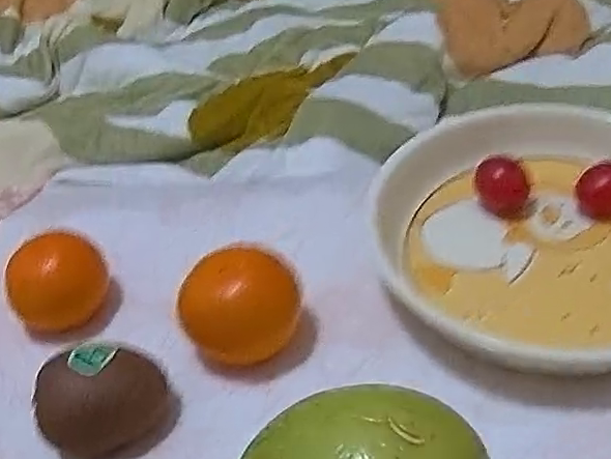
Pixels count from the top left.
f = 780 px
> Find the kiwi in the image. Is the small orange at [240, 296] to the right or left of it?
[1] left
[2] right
2
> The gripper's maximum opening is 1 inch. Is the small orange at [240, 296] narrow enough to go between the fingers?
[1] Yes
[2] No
2
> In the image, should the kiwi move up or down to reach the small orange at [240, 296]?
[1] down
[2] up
2
